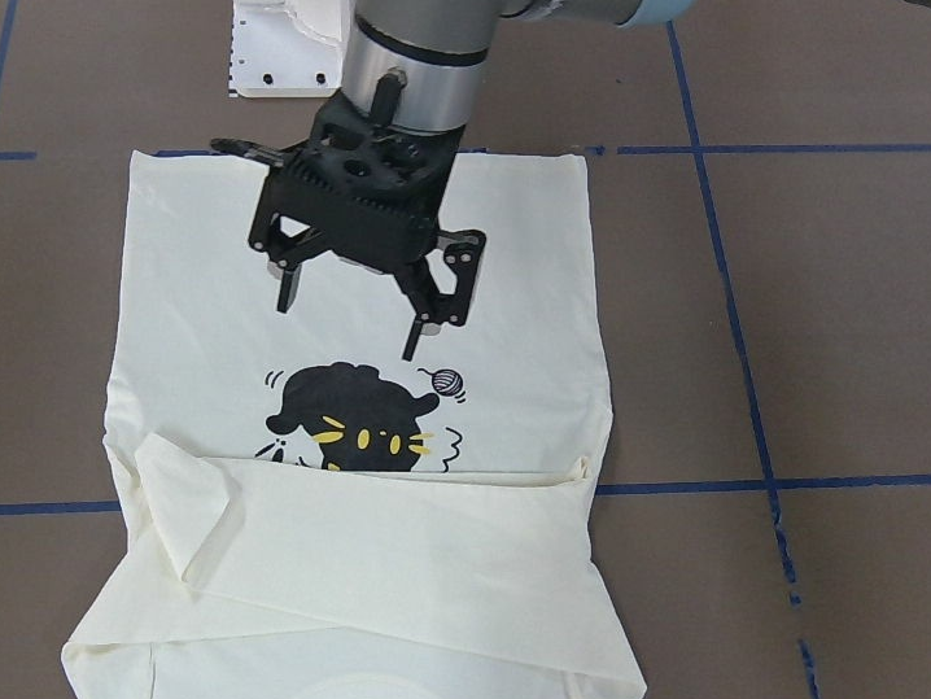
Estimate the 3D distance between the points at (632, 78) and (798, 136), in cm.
20.3
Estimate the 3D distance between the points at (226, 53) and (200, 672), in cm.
69.1
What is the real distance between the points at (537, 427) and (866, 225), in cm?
45.8
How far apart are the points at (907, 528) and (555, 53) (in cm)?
64.9
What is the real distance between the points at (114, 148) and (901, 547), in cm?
90.1
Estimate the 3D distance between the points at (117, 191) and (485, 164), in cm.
40.2
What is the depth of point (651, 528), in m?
0.84
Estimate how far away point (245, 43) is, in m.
1.04
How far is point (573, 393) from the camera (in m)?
0.88
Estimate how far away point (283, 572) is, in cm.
79.8
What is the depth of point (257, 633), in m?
0.78
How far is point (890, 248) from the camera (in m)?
0.97
